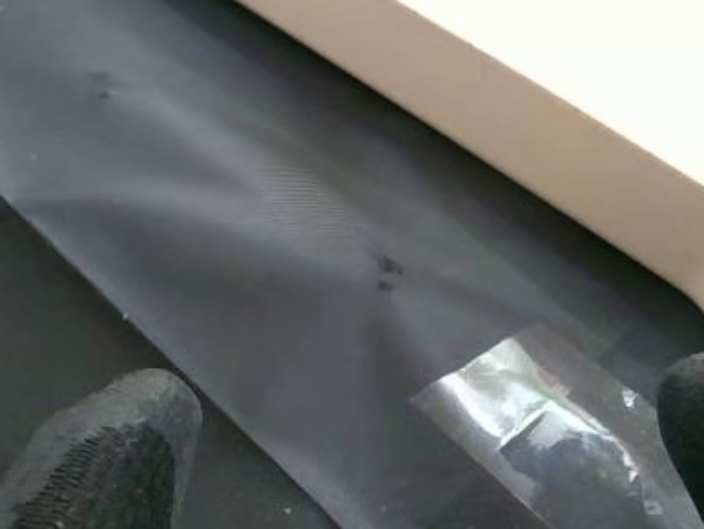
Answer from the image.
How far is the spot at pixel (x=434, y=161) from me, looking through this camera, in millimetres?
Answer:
268 mm.
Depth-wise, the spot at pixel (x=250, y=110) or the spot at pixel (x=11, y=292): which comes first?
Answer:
The spot at pixel (x=11, y=292).
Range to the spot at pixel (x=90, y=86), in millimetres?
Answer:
258 mm.
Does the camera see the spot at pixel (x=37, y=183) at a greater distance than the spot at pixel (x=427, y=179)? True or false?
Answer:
False.
